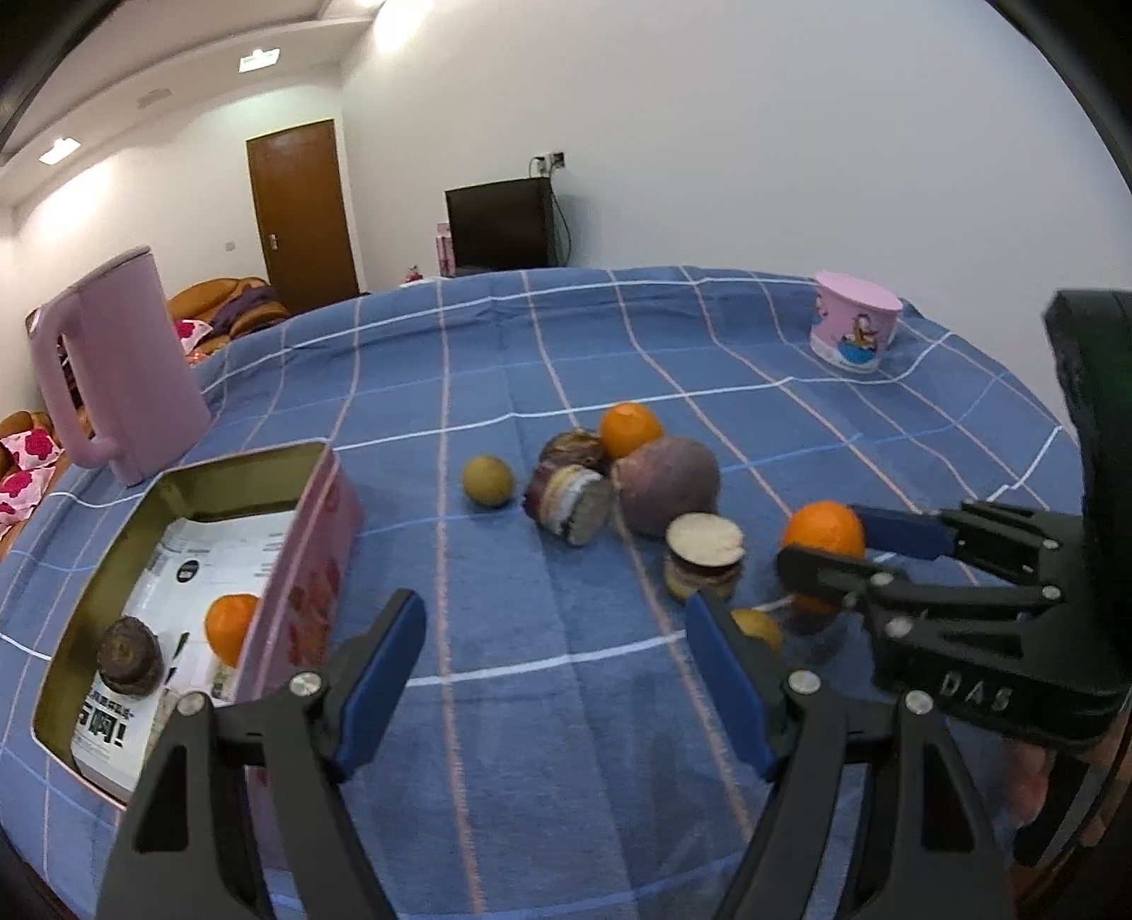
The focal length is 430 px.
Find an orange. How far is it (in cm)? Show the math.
Position in the image: (627, 426)
Edge pixels: (601, 441), (652, 413)
Size in pixels = √((652 - 601)² + (441 - 413)²) = 58 px
Actual size ≈ 3.3 cm
Distance from the camera = focal length × actual size / size in pixels = 430 × 3.3 / 58 = 24.5 cm
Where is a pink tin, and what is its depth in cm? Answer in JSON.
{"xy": [855, 314], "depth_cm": 32.1}
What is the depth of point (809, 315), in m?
0.42
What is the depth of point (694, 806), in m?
0.11
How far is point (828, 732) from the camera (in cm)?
5.5
